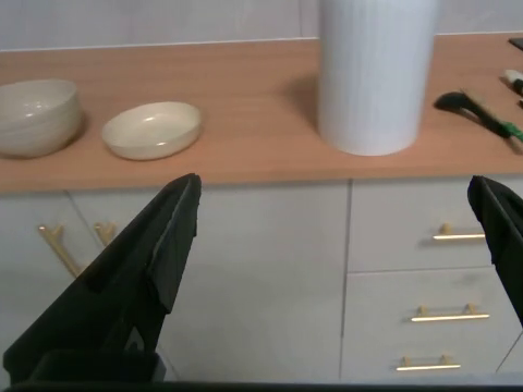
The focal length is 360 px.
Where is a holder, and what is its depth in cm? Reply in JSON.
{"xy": [375, 71], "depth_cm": 39.2}
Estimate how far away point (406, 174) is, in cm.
45.1
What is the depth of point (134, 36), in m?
0.894
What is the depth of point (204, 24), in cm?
87.7
